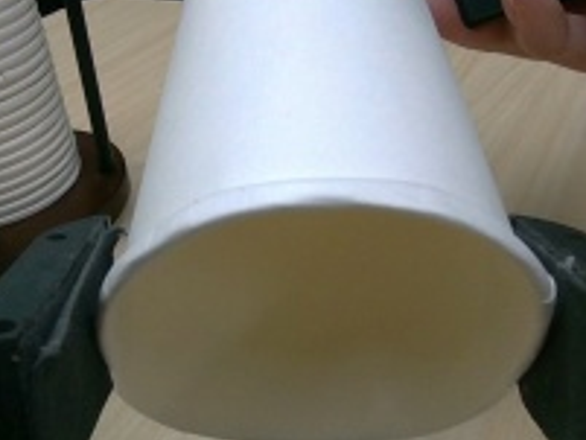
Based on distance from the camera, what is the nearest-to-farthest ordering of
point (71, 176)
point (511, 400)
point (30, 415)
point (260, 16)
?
point (30, 415) < point (260, 16) < point (511, 400) < point (71, 176)

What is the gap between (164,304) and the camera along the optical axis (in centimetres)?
7.3

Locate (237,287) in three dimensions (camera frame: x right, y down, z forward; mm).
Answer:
(-6, 8, 71)

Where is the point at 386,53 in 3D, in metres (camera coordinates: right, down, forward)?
(0.012, -0.022, 0.085)

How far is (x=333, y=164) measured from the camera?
67 millimetres

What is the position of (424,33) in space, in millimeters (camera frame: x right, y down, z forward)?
(20, -29, 97)

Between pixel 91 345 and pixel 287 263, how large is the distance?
1.10 inches

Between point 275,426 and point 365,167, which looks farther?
point 275,426

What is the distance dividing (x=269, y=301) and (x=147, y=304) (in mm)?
14

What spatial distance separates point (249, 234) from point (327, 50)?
0.030m

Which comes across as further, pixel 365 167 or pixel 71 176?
pixel 71 176

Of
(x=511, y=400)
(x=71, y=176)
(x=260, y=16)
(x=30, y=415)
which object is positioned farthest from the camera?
(x=71, y=176)

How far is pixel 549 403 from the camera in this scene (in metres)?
0.081

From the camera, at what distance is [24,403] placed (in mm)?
64

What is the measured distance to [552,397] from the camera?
8.0cm

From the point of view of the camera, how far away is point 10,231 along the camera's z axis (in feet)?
0.786

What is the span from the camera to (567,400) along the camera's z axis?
7.7 cm

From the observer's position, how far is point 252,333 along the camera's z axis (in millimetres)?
77

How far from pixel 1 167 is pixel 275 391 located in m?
0.188

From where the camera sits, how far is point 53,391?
6.7 cm

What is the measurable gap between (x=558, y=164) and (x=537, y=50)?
0.120 m

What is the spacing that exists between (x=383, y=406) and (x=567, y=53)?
13.2 centimetres

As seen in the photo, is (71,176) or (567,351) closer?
(567,351)
